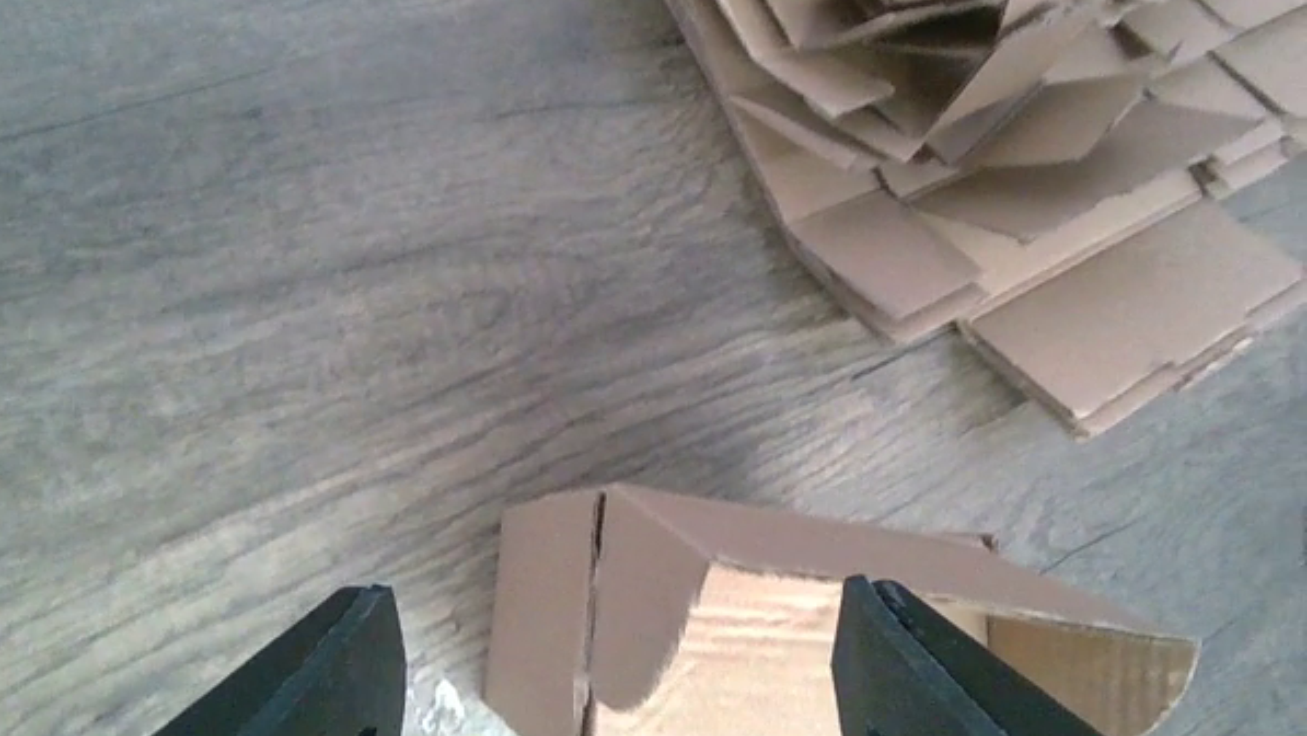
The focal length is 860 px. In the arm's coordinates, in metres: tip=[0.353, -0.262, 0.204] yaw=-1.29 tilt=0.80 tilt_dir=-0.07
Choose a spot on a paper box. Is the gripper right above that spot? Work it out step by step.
Paper box: pixel (662, 636)
Spot straight below the gripper: (413, 609)
Gap right in the picture ≈ 0.027 m
Gap up in the picture ≈ -0.003 m
Picture right, in the arm's axes = (cos(yaw), sin(yaw)) = (cos(-1.29), sin(-1.29)) = (0.277, -0.961)
Picture up, in the arm's axes = (-sin(yaw), cos(yaw)) = (0.961, 0.277)
Move = gap right · picture right + gap up · picture up = 0.027 · (0.277, -0.961) + (-0.003) · (0.961, 0.277) = (0.005, -0.027) m
New position = tip + move = (0.353, -0.262) + (0.005, -0.027) = (0.358, -0.289) m
Length of the move = √(0.005² + (-0.027)²) = 0.027 m
Lined up (within 0.02 m)? 0.027 ≥ 0.02, so no
